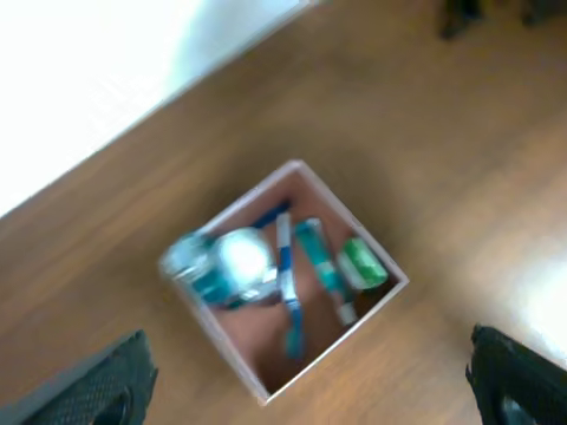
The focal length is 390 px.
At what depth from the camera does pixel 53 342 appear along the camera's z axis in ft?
1.709

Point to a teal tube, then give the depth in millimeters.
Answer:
(317,262), 506 millimeters

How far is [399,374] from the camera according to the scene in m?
0.459

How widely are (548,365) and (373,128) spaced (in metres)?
0.534

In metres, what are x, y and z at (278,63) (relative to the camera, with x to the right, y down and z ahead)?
(-0.008, -0.244, 0.628)

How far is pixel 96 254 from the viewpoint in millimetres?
554

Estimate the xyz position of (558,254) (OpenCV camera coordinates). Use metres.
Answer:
(0.368, 0.056, 0.481)

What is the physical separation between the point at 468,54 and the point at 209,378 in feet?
2.016

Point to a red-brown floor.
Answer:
[317, 352]

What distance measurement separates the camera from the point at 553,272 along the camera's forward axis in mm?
475

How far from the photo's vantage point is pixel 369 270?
1.360 ft

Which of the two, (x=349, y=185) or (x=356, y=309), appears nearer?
(x=356, y=309)

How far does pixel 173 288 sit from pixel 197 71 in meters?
0.339

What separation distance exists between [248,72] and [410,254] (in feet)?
1.259

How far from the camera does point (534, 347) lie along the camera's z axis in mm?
450

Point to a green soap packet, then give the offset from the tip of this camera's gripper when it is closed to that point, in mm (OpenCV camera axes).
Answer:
(364, 262), offset (82, 21, 322)

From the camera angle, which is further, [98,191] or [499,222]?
[98,191]

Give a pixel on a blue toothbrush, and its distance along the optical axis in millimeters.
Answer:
(288, 289), 504 millimeters

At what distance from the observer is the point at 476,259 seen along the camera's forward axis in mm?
492

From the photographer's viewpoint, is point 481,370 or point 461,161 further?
point 461,161

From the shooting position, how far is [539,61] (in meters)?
0.577
